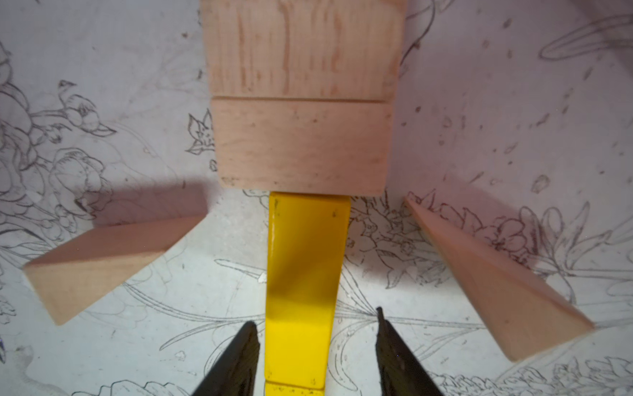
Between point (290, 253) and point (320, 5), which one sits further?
point (290, 253)

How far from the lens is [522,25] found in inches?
3.04

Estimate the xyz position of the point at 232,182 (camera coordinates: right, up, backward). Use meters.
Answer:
(-0.030, 0.005, -0.088)

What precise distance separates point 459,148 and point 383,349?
7.4 cm

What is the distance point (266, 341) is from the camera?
4.42 inches

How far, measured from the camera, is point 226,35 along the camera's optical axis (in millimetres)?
73

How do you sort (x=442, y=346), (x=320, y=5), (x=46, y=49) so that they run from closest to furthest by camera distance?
(x=320, y=5)
(x=46, y=49)
(x=442, y=346)

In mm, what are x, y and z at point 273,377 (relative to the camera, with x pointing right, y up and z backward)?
(-21, -82, -119)

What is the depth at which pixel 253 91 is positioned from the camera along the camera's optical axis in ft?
0.253

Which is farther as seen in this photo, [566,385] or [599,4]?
[566,385]

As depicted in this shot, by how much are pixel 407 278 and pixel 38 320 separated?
0.685 feet

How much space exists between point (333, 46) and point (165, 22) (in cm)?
6.2

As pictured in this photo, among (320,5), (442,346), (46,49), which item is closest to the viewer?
(320,5)

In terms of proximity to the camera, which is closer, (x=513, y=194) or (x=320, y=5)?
(x=320, y=5)

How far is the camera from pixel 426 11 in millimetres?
78

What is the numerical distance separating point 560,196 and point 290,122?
4.19 inches

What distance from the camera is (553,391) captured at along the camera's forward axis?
0.126 meters

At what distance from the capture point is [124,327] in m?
0.137

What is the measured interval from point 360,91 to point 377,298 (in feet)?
0.287

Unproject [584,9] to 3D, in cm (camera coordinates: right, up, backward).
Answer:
(8.3, 5.4, -7.5)

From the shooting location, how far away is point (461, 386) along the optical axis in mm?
130

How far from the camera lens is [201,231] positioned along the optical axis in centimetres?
11.3

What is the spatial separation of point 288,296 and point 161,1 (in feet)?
0.367
